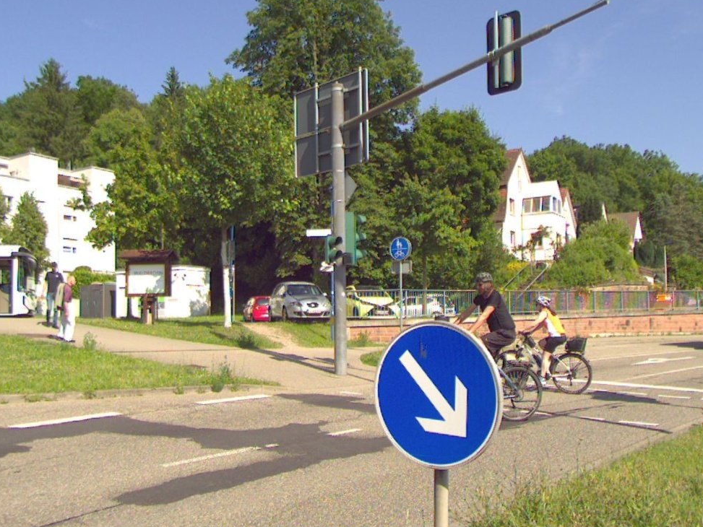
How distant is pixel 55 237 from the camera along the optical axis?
194ft

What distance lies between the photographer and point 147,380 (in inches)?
464

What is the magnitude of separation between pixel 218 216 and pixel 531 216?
40003 mm

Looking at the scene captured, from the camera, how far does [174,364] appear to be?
13880mm

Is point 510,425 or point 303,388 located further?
point 303,388

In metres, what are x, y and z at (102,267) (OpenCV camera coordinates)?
(-22.82, 0.34, 63.40)

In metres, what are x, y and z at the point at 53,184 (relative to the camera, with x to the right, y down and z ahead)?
(-25.61, -6.53, 59.26)

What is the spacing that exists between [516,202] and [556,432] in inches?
2008

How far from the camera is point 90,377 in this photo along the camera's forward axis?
11.8m

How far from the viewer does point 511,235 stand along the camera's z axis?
185 ft

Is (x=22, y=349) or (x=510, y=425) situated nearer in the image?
(x=510, y=425)

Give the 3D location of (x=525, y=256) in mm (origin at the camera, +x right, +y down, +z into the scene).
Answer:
(11462, -411, 48604)

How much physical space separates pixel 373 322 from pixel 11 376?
14.9 metres

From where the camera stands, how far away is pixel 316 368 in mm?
15378

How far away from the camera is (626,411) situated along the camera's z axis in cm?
1023

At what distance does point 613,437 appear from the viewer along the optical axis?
816 cm

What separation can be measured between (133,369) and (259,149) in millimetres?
11711

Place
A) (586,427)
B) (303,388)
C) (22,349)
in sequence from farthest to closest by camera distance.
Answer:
(22,349) > (303,388) > (586,427)

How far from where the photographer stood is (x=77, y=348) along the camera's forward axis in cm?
1526

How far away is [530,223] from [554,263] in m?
12.2

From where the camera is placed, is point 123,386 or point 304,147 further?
point 304,147

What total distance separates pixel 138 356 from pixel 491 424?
27.1 feet

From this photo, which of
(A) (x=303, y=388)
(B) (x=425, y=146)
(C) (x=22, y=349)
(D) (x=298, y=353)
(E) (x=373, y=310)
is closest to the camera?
(A) (x=303, y=388)
